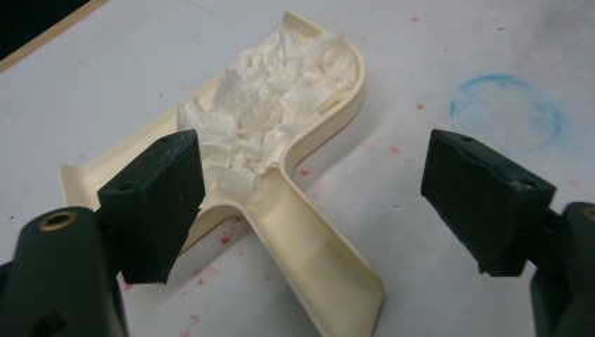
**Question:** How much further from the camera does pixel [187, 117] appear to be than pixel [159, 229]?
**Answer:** About 3.0 inches

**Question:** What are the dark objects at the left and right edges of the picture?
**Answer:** The jaws of a gripper

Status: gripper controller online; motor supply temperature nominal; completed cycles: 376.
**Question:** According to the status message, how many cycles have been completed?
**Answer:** 376 cycles

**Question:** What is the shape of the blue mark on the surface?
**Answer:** Roughly circular, like a ring

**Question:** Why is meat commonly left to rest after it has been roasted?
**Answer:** Resting allows the juices to redistribute, so that the meat remains moist when it is carved.

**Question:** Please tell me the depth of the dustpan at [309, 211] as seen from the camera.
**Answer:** About 5.5 inches

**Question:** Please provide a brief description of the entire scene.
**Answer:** A cream-coloured plastic scoop holding crumpled white scraps rests on a pale surface marked with small red spots and a blue stain. The dark jaws of a gripper are visible at the left and right edges of the view.

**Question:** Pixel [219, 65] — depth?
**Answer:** About 8.7 inches

